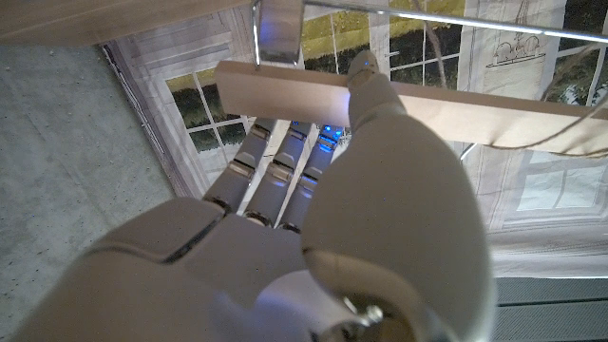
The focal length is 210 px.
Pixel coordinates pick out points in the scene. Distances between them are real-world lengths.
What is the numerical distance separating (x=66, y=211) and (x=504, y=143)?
717 mm

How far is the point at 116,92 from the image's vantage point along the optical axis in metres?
0.578

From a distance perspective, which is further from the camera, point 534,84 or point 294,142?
point 534,84

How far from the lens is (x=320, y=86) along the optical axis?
0.401 feet

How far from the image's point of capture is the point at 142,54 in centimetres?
51.2

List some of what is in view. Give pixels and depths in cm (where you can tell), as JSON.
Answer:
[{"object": "metal clip", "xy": [280, 28]}, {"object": "pale wooden stick", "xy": [284, 90], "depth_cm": 12.6}]

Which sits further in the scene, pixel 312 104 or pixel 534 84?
pixel 534 84

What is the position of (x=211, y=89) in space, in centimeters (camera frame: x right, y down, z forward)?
(-24.8, -21.1, 54.1)

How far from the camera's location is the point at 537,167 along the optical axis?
54.6 centimetres

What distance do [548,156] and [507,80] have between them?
0.746 ft

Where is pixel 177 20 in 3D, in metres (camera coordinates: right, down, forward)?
(-0.280, -0.313, 0.451)

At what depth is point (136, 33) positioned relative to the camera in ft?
1.580

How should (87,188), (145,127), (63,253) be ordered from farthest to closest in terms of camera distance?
(145,127)
(87,188)
(63,253)

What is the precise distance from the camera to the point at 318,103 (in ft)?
0.425

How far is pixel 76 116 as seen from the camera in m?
0.485

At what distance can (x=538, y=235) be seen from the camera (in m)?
0.626

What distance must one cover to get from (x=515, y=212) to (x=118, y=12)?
1010mm

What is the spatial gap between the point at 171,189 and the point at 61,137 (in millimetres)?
302
